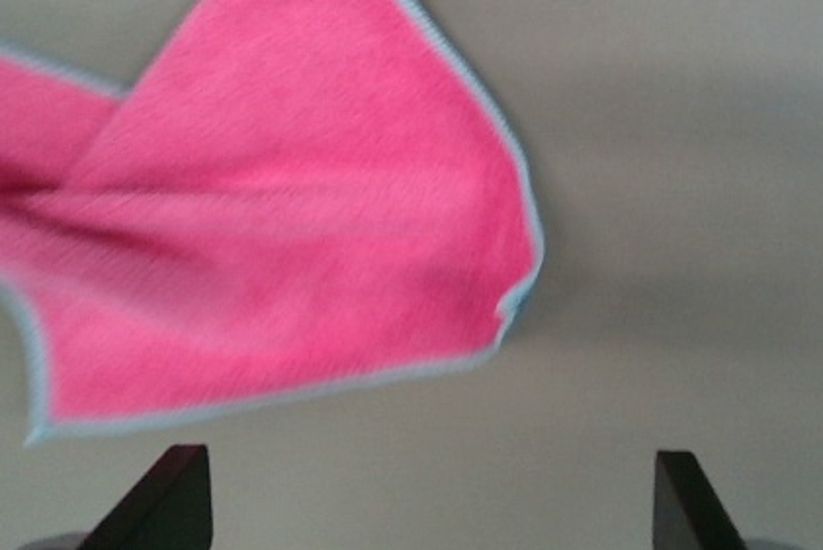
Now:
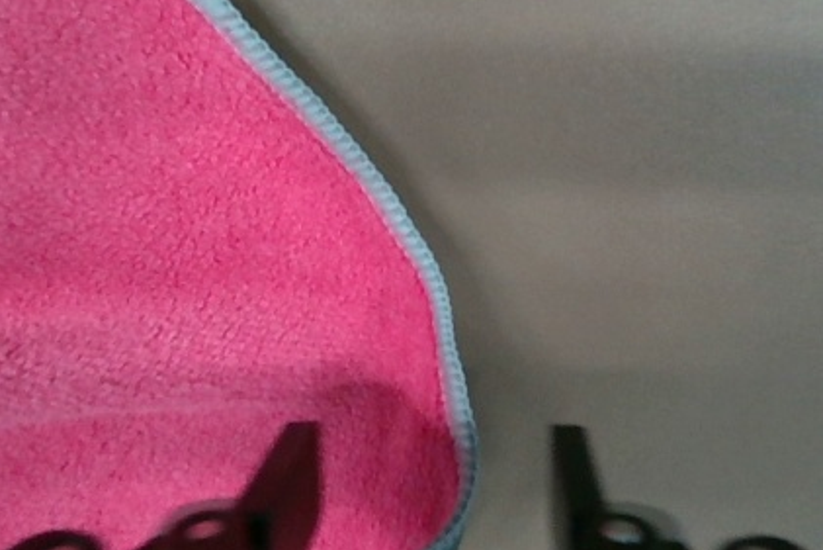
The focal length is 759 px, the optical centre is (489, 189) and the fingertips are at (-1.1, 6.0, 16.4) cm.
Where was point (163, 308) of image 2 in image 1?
[367, 175]
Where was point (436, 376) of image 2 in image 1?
[518, 212]
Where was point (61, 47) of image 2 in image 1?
[331, 31]
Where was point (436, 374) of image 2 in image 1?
[518, 211]
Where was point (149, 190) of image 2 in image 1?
[364, 110]
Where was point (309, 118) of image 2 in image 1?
[455, 72]
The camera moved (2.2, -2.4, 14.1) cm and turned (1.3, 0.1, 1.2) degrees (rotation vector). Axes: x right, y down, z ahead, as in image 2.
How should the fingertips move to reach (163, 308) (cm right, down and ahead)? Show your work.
Match in image 1: (367, 175)
Lens distortion: small
Without the rotation = (367, 175) rotated by (-1.3, -0.1, -1.2) degrees = (366, 195)
Shift in x = 366 - 163 = 203 px
Pixels from centre = 366 - 489 = -123 px
Depth = (focal length * move right - pixels from centre * move ahead) / shift = (759 * 2.2 - (-123) * 14.1) / 203 = (1669.8 - (-1734.3)) / 203 = 3404.1 / 203 = 16.8 cm
Right of the camera = (x - centre x) * depth / focal length = (163 - 489) * 16.8 / 759 = -7.2 cm
Down from the camera = (y - centre y) * depth / focal length = (308 - 189) * 16.8 / 759 = 2.6 cm
Offset = (right, down, depth) - fingertips = (-7.2, 2.6, 16.8) - (-1.1, 6.0, 16.4) = (-6.1, -3.4, 0.4) cm
Would the fingertips close on that exact spot? no
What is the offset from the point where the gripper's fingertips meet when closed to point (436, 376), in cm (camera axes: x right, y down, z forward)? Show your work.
Match in image 1: (518, 212)
Lens distortion: small
Without the rotation = (518, 212) rotated by (-1.3, -0.1, -1.2) degrees = (517, 229)
Shift in y = 229 - 376 = -147 px
Pixels from centre = 229 - 189 = 40 px
Depth = (focal length * move down - pixels from centre * move ahead) / shift = (759 * (-2.4) - 40 * 14.1) / (-147) = (-1821.6 - 564) / (-147) = -2385.6 / (-147) = 16.2 cm
Right of the camera = (x - centre x) * depth / focal length = (436 - 489) * 16.2 / 759 = -1.1 cm
Down from the camera = (y - centre y) * depth / focal length = (376 - 189) * 16.2 / 759 = 4.0 cm
Offset = (right, down, depth) - fingertips = (-1.1, 4.0, 16.2) - (-1.1, 6.0, 16.4) = (0.0, -2.0, -0.2) cm
Would the fingertips close on that exact spot? no
